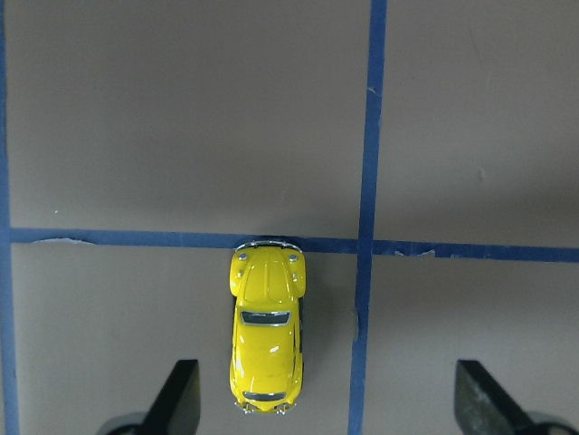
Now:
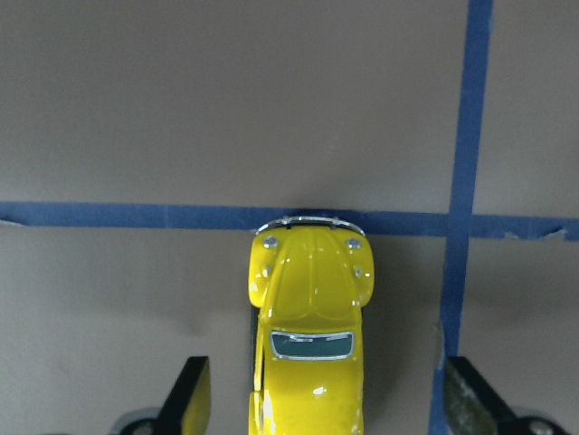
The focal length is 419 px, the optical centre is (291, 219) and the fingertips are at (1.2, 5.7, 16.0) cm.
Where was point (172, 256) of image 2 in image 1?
[184, 264]
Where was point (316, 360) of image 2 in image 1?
[267, 327]
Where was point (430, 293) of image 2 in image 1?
[348, 290]
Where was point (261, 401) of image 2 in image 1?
[235, 352]
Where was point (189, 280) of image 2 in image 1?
[194, 279]
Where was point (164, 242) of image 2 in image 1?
[179, 255]
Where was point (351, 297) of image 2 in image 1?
[289, 290]
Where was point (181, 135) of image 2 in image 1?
[190, 189]
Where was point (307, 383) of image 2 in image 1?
[261, 340]
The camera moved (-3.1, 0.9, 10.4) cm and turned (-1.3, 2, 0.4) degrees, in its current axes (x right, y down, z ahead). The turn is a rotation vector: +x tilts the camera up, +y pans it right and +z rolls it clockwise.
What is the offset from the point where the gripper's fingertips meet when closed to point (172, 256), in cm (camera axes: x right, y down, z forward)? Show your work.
In image 1: (184, 264)
Lens distortion: small
Without the rotation = (184, 264) rotated by (1.3, -2, -0.4) degrees = (169, 256)
Disparity in x = 169 - 172 = -3 px, too small to triangulate
Depth ≈ 17.4 cm
Right of the camera = (x - centre x) · depth / focal length = (172 - 291) · 17.4 / 419 = -4.9 cm
Down from the camera = (y - centre y) · depth / focal length = (256 - 219) · 17.4 / 419 = 1.5 cm
Offset = (right, down, depth) - fingertips = (-4.9, 1.5, 17.4) - (1.2, 5.7, 16.0) = (-6.1, -4.2, 1.4) cm
Between the fingers? no
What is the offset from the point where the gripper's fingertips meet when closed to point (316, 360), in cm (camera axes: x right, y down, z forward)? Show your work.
In image 1: (267, 327)
Lens distortion: small
Without the rotation = (267, 327) rotated by (1.3, -2, -0.4) degrees = (253, 317)
Disparity in x = 253 - 316 = -63 px
Pixels from centre = 253 - 291 = -38 px
Depth = (focal length · move right - pixels from centre · move ahead) / disparity = (419 · (-3.1) - (-38) · 10.4) / (-63) = (-1298.9 - (-395.2)) / (-63) = -903.7 / (-63) = 14.3 cm
Right of the camera = (x - centre x) · depth / focal length = (316 - 291) · 14.3 / 419 = 0.9 cm
Down from the camera = (y - centre y) · depth / focal length = (360 - 219) · 14.3 / 419 = 4.8 cm
Offset = (right, down, depth) - fingertips = (0.9, 4.8, 14.3) - (1.2, 5.7, 16.0) = (-0.3, -0.9, -1.7) cm
Between the fingers? maybe
